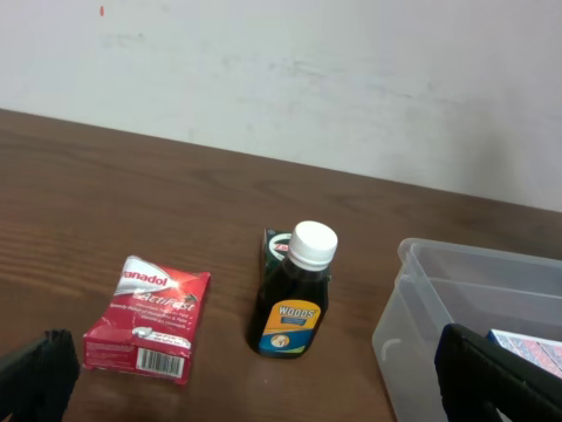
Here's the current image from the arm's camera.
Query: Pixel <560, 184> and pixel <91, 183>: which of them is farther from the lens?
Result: pixel <560, 184>
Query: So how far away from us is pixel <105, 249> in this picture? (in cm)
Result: approx. 34.8 cm
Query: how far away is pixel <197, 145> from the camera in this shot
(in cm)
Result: approx. 59.3 cm
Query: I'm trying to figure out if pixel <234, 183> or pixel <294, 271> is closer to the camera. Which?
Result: pixel <294, 271>
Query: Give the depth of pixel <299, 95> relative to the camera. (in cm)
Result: approx. 56.2 cm
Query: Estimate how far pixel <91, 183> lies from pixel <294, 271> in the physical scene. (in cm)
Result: approx. 30.5 cm
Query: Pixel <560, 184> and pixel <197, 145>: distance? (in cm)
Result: approx. 60.7 cm
